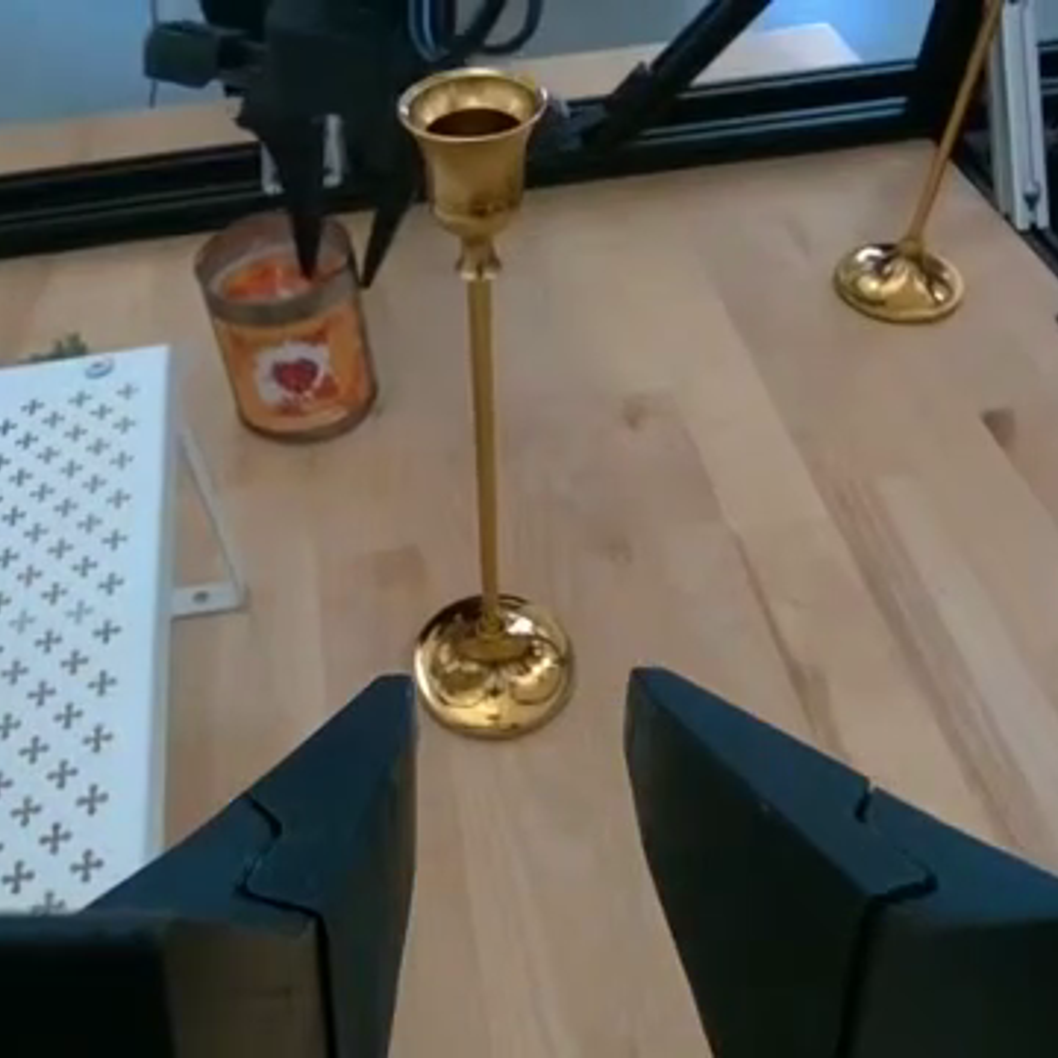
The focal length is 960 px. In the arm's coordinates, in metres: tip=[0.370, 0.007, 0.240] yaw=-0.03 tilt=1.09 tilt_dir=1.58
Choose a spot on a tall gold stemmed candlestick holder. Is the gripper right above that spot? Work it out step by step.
Tall gold stemmed candlestick holder: pixel (480, 412)
Spot straight below the gripper: below the image
Gap right in the image ≈ -0.001 m
Gap up in the image ≈ 0.153 m
Image right, in the arm's axes = (cos(yaw), sin(yaw)) = (cos(-0.03), sin(-0.03)) = (1.000, -0.030)
Image up, in the arm's axes = (-sin(yaw), cos(yaw)) = (0.030, 1.000)
Move = gap right × image right + gap up × image up = -0.001 × (1.000, -0.030) + 0.153 × (0.030, 1.000) = (0.004, 0.153) m
Goal = tip + move = (0.370, 0.007) + (0.004, 0.153) = (0.374, 0.160) m
Distance to move = √(0.004² + 0.153²) = 0.153 m
Lined up (within 0.02 m)? 0.153 ≥ 0.02, so no
